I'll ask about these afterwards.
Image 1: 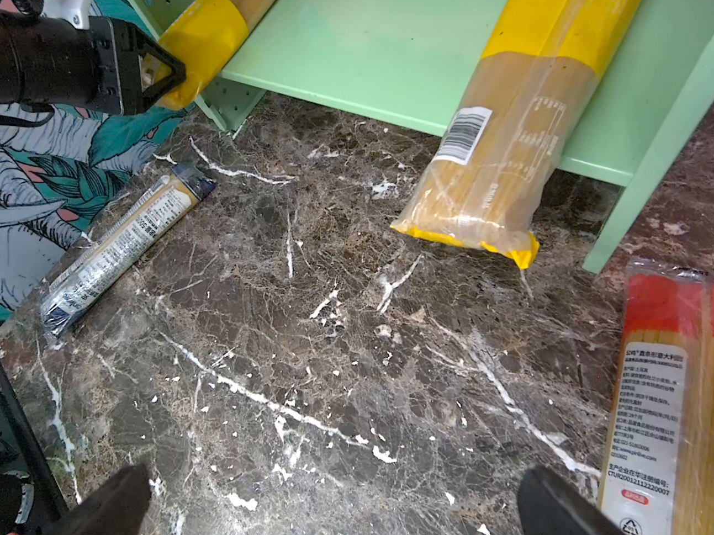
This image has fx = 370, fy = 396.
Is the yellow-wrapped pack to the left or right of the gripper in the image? left
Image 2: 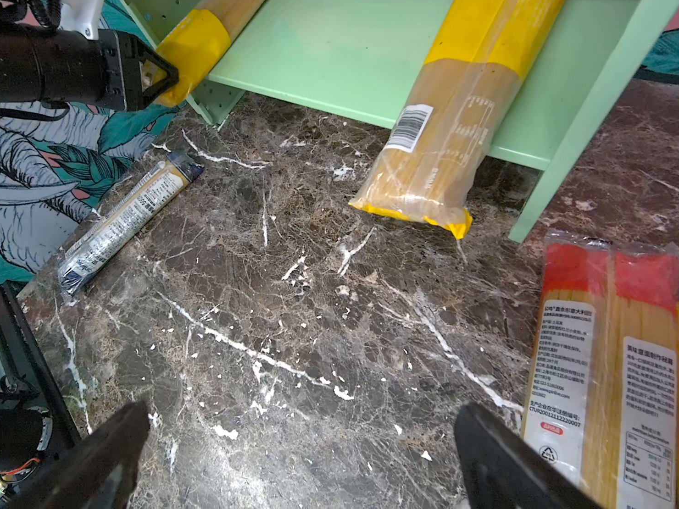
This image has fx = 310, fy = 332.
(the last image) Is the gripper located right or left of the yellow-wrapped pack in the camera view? right
